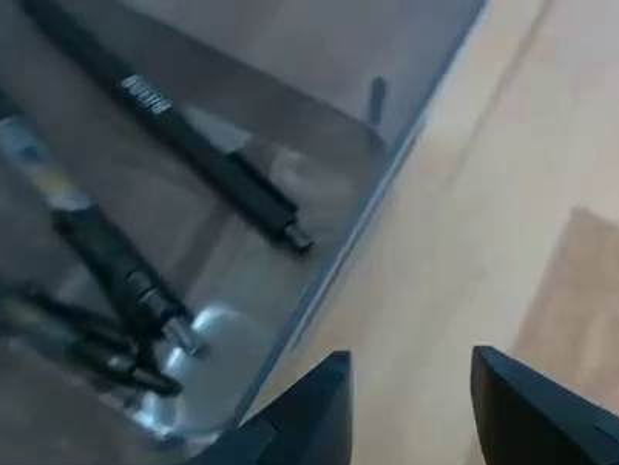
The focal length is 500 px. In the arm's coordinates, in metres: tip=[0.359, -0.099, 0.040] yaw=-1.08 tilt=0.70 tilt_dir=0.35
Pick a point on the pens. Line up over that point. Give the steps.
Pens: at (98, 255)
Where the gripper would land: (377, 397)
Gap right in the picture: about -0.086 m
Gap up in the picture: about 0.038 m
Picture right, in the arm's axes = (cos(yaw), sin(yaw)) = (cos(-1.08), sin(-1.08)) = (0.471, -0.882)
Picture up, in the arm's axes = (-sin(yaw), cos(yaw)) = (0.882, 0.471)
Move = gap right * picture right + gap up * picture up = -0.086 * (0.471, -0.882) + 0.038 * (0.882, 0.471) = (-0.007, 0.094) m
Goal = tip + move = (0.359, -0.099) + (-0.007, 0.094) = (0.352, -0.005) m
Distance to move = sqrt((-0.007)^2 + 0.094^2) = 0.094 m
Already lined up (within 0.02 m)? 0.094 >= 0.02, so no
